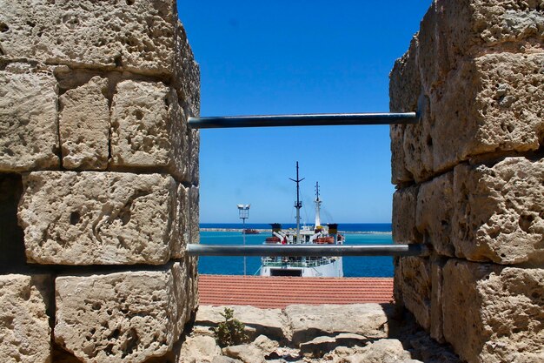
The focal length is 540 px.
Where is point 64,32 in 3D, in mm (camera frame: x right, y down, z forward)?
(-1010, -724, 2625)

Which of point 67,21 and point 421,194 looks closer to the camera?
point 67,21

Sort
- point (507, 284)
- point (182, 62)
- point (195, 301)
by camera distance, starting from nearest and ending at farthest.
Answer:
point (507, 284)
point (182, 62)
point (195, 301)

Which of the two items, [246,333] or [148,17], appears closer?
[148,17]

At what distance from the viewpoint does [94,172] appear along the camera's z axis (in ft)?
8.48

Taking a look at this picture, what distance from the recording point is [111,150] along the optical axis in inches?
104

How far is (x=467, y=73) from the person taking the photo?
8.33 ft

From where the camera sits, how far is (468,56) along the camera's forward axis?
254 centimetres

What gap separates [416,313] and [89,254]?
2.11 metres

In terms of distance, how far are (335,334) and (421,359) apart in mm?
755

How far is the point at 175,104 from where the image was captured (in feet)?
9.52

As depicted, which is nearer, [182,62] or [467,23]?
[467,23]

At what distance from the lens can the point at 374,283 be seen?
5750mm

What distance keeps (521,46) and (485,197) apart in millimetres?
721

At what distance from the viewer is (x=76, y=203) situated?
8.39 ft

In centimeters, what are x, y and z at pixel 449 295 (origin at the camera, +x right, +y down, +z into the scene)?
(94, 60, 284)

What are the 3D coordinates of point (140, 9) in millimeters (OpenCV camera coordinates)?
(-656, -857, 2684)

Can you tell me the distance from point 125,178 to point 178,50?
80 centimetres

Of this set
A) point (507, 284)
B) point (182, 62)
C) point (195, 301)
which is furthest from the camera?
point (195, 301)

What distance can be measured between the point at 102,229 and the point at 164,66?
861mm

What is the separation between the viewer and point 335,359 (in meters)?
3.18

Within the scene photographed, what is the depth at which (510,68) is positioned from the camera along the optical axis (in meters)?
2.45

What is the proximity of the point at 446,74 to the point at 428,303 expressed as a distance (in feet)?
4.51
